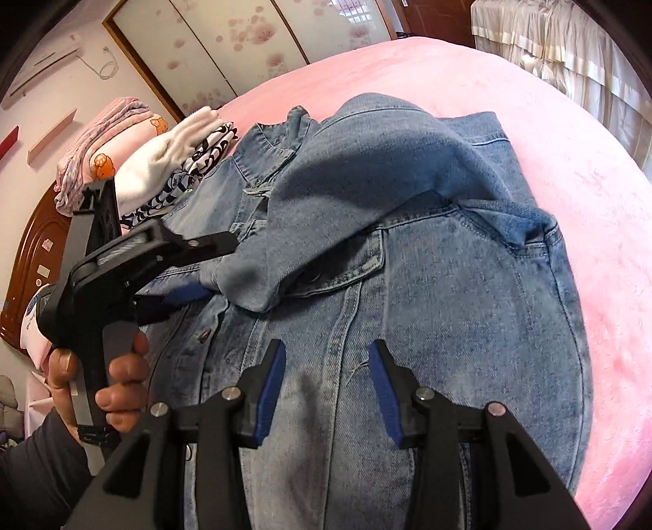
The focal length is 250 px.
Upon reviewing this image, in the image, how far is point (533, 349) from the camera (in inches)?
3.90

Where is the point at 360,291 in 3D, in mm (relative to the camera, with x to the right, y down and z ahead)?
(23, 7, 170)

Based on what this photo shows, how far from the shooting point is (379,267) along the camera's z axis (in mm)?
171

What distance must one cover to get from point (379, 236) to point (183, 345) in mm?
200

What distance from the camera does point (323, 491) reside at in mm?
105

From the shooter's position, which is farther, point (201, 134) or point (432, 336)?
point (201, 134)

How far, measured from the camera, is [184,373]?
180 millimetres

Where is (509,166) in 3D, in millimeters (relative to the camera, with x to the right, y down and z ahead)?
(166, -104, 164)

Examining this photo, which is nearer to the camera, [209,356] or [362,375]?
[362,375]

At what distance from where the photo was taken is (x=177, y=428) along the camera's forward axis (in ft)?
0.202

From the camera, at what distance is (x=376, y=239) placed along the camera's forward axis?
0.184m

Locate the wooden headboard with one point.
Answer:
[28, 252]

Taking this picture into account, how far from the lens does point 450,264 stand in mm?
149

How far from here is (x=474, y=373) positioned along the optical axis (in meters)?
0.110

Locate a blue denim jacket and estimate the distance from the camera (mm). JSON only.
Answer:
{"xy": [427, 285], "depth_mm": 151}

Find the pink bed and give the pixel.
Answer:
(590, 183)

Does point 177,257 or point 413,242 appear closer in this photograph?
point 177,257

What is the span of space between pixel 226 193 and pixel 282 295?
23.8 cm

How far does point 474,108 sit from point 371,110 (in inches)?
8.23

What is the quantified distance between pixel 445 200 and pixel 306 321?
139 mm
